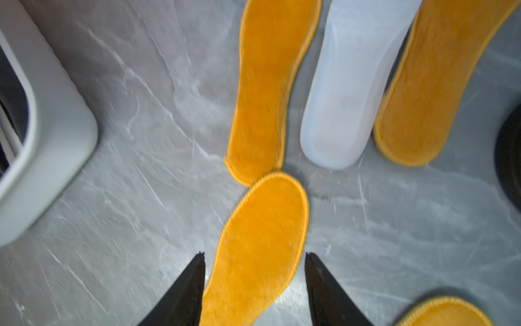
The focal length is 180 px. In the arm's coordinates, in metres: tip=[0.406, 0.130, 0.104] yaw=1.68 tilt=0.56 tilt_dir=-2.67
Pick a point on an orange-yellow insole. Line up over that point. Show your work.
Orange-yellow insole: pixel (263, 237)
Where the gripper would land: (275, 219)
Error right in the image ≈ -0.012 m
Error up in the image ≈ -0.017 m
Image right, in the arm's axes = (cos(yaw), sin(yaw)) = (cos(1.68), sin(1.68)) = (-0.109, 0.994)
Image up, in the arm's axes = (-sin(yaw), cos(yaw)) = (-0.994, -0.109)
Move = error right × image right + error up × image up = -0.012 × (-0.109, 0.994) + (-0.017) × (-0.994, -0.109) = (0.018, -0.010) m
New position = tip + move = (0.406, 0.130) + (0.018, -0.010) = (0.424, 0.120) m
Length of the move = √(0.018² + (-0.010)²) = 0.021 m
Already lined up (within 0.02 m)? 0.021 ≥ 0.02, so no
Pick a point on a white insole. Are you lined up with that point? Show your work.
White insole: pixel (366, 25)
Where the gripper would land: (275, 219)
Error right in the image ≈ 0.084 m
Error up in the image ≈ 0.171 m
Image right, in the arm's axes = (cos(yaw), sin(yaw)) = (cos(1.68), sin(1.68)) = (-0.109, 0.994)
Image up, in the arm's axes = (-sin(yaw), cos(yaw)) = (-0.994, -0.109)
Move = error right × image right + error up × image up = 0.084 × (-0.109, 0.994) + 0.171 × (-0.994, -0.109) = (-0.179, 0.065) m
New position = tip + move = (0.406, 0.130) + (-0.179, 0.065) = (0.227, 0.195) m
Length of the move = √((-0.179)² + 0.065²) = 0.190 m
Lined up (within 0.02 m)? 0.190 ≥ 0.02, so no
